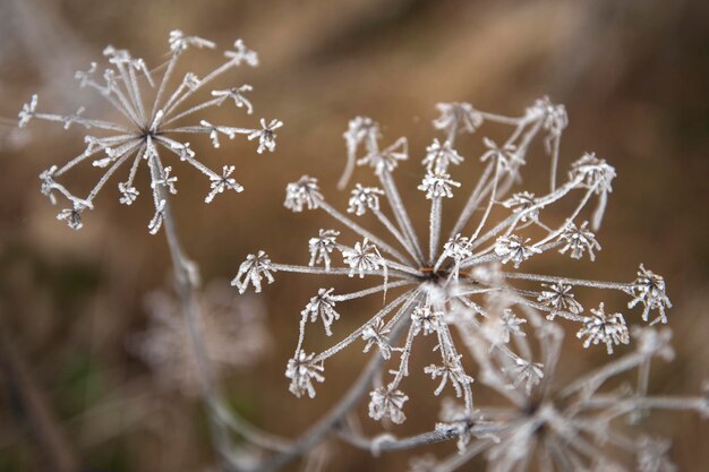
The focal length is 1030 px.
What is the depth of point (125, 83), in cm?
20.0
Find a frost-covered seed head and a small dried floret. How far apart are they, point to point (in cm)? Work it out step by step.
Frost-covered seed head: pixel (148, 125), depth: about 19.0 cm
Small dried floret: pixel (650, 294), depth: about 18.4 cm
Difference in the image plane: about 9.6 cm
Depth difference = 19.0 - 18.4 = 0.6 cm
Distance = sqrt(difference in the image plane^2 + depth difference^2) = sqrt(9.6^2 + 0.6^2) = 9.6 cm
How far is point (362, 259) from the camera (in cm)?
18.2
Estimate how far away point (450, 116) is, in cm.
20.7
